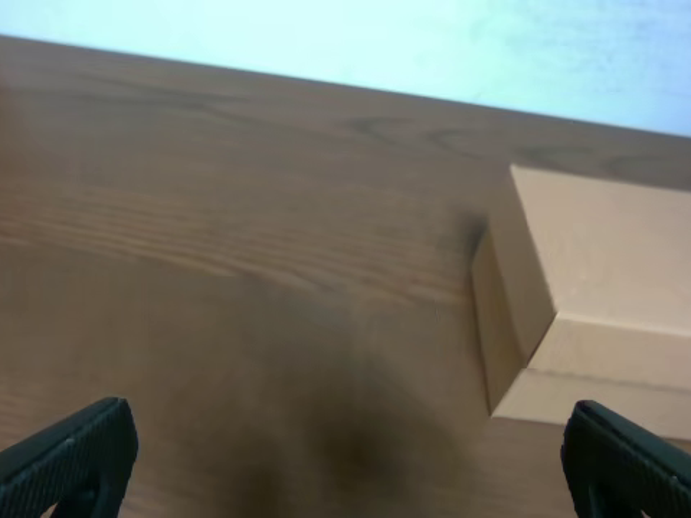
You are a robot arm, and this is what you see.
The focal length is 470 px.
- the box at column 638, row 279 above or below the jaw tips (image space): above
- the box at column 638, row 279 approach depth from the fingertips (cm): 14.2
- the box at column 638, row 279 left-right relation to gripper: right
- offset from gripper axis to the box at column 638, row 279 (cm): right by 15.2, down by 4.4
